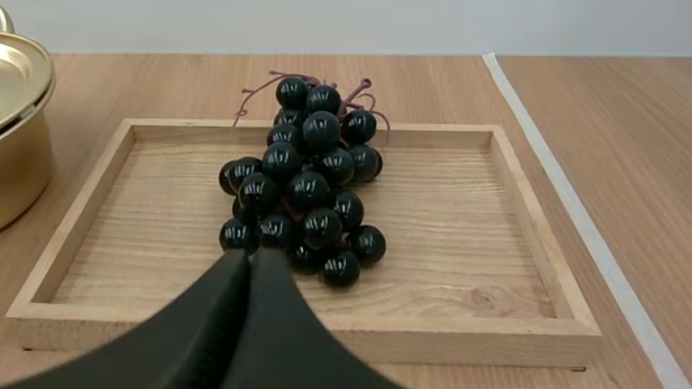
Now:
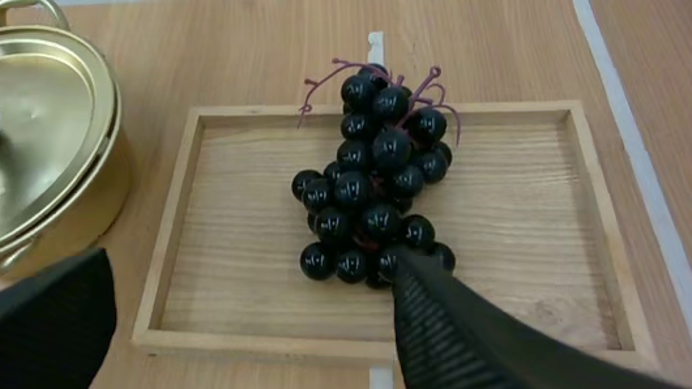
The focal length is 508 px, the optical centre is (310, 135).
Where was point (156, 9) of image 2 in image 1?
[104, 60]
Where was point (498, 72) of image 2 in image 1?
[426, 115]
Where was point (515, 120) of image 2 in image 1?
[442, 143]
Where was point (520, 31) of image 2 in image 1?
[445, 89]
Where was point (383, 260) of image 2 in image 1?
[308, 224]
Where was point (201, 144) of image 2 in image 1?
[130, 153]
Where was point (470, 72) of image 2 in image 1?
[401, 115]
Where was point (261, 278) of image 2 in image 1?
[174, 267]
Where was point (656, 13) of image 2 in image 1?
[561, 83]
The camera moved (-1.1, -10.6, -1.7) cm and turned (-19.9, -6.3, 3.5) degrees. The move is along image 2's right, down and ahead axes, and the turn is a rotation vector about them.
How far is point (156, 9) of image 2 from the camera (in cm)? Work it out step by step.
Same point in image 1: (104, 60)
Lens distortion: small
With the camera's turn undone = (104, 60) rotated by (19.9, 6.3, -3.5) degrees = (137, -118)
Parallax in y = -118 − 9 = -127 px
Pixels from centre = -118 − 135 = -253 px
Depth = (focal length × move down − pixels from centre × move ahead) ÷ parallax = (508 × (-10.6) − (-253) × (-1.7)) ÷ (-127) = (-5384.8 − 430.1) ÷ (-127) = -5814.9 ÷ (-127) = 45.8 cm
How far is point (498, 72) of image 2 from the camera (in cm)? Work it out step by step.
Same point in image 1: (426, 115)
Lens distortion: small
With the camera's turn undone = (426, 115) rotated by (19.9, 6.3, -3.5) degrees = (492, -86)
Parallax in y = -86 − 72 = -158 px
Pixels from centre = -86 − 135 = -221 px
Depth = (focal length × move down − pixels from centre × move ahead) ÷ parallax = (508 × (-10.6) − (-221) × (-1.7)) ÷ (-158) = (-5384.8 − 375.7) ÷ (-158) = -5760.5 ÷ (-158) = 36.5 cm
